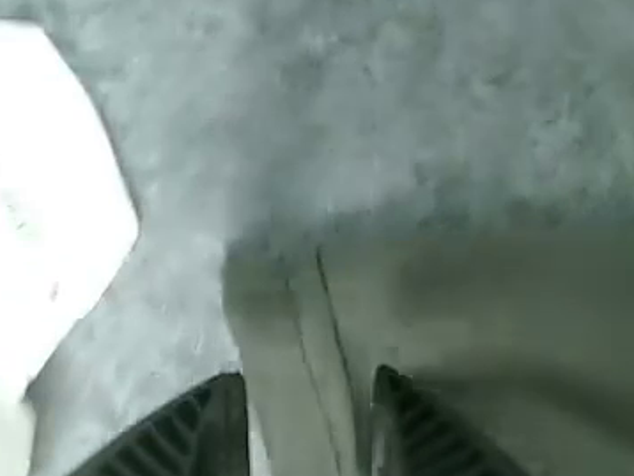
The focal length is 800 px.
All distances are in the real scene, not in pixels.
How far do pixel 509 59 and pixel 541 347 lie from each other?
0.051 m

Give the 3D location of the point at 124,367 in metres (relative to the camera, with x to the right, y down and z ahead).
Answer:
(-0.038, 0.026, 0.156)

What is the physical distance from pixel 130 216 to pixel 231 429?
0.047 meters

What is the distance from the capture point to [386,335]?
0.475 ft

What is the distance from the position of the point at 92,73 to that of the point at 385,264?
62 millimetres

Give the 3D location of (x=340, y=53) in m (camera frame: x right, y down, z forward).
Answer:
(0.004, -0.032, 0.140)

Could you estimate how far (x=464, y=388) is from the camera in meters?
0.147

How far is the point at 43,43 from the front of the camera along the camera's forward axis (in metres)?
0.137

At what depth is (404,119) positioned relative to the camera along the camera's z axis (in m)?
0.144

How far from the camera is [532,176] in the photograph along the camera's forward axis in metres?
0.147

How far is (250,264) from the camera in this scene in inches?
5.94

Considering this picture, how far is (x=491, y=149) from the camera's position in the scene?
0.146m

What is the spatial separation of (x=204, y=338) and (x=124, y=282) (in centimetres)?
1.9

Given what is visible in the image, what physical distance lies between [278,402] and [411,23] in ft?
0.237

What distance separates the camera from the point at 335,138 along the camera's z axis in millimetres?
145

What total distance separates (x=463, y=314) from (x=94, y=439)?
3.09 inches

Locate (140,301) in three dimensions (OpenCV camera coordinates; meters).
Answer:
(-0.034, 0.012, 0.153)

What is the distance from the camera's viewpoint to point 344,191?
14.7 cm
